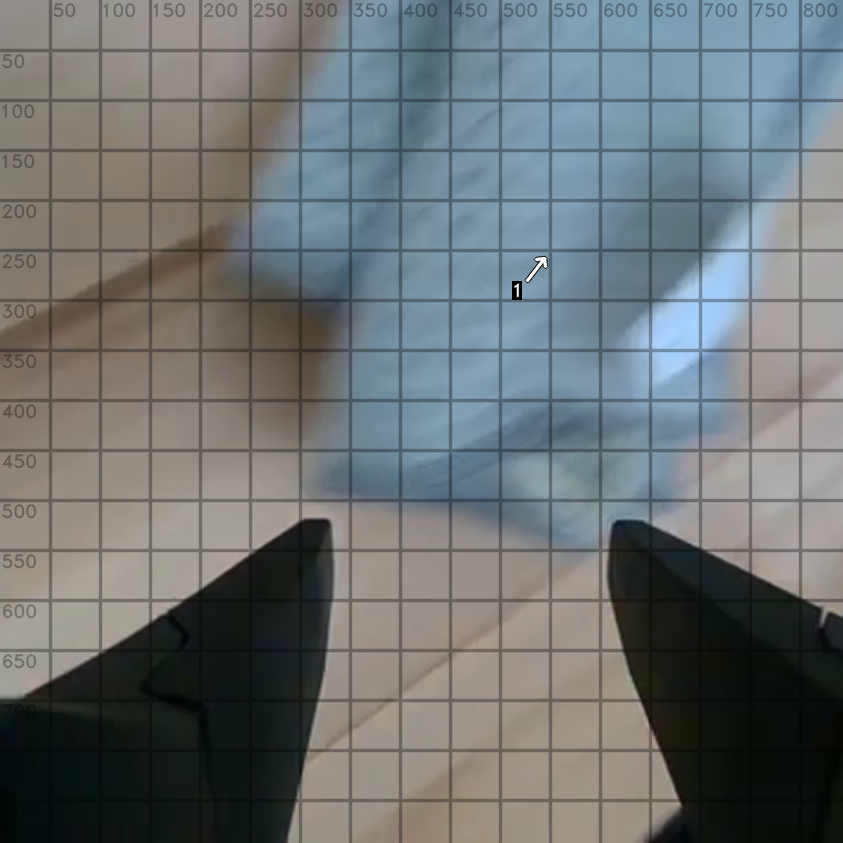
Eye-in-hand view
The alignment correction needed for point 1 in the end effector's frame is 1 cm to the right and 4 cm up.
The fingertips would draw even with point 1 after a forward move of 4 cm.
